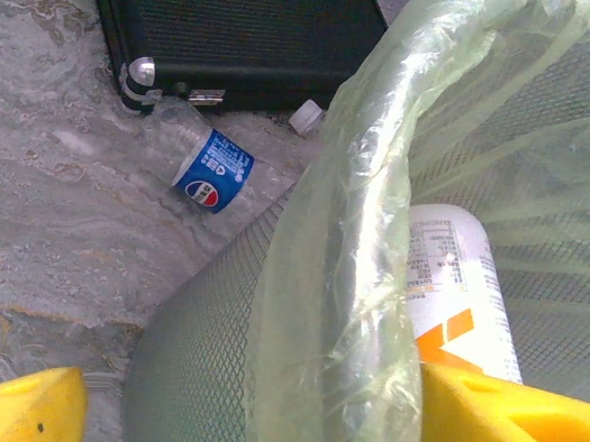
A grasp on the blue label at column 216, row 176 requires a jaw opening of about 40 mm.
